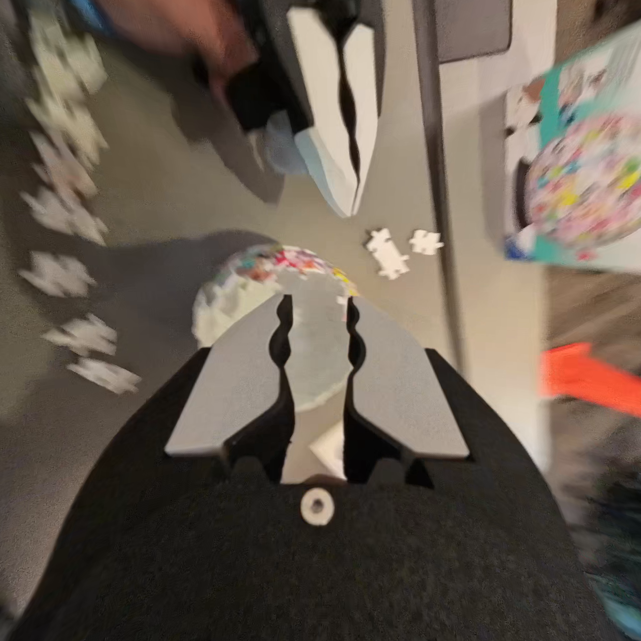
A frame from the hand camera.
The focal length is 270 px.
**Question:** How far do you reckon the puzzle box seen at (582,173) is from the spot at pixel (453,94)? Use mm.
**Answer:** 149

**Question:** need distance the spot at pixel (589,567) to the spot at pixel (413,7)
Use mm.
**Answer:** 4249

**Question:** The puzzle box seen at (582,173) vs the spot at pixel (199,15): is the first one farther from the camera? Return a boolean.
**Answer:** True

**Question:** how far between the spot at pixel (510,187) and the spot at pixel (88,129)
Use mm.
**Answer:** 422

**Question:** Depth comparison between the spot at pixel (413,7) and the spot at pixel (88,129): which is farther?
**Answer:** spot at pixel (413,7)

**Question:** How far is the spot at pixel (510,187) beyond the spot at pixel (186,186) as seen from the camera? Use mm.
**Answer:** 101

**Question:** Estimate the camera's range to the spot at pixel (589,567). Use mm.
**Answer:** 2532

**Question:** In three-dimensional space, how far apart are the spot at pixel (199,15) and the spot at pixel (186,186)? Use mm.
**Answer:** 119

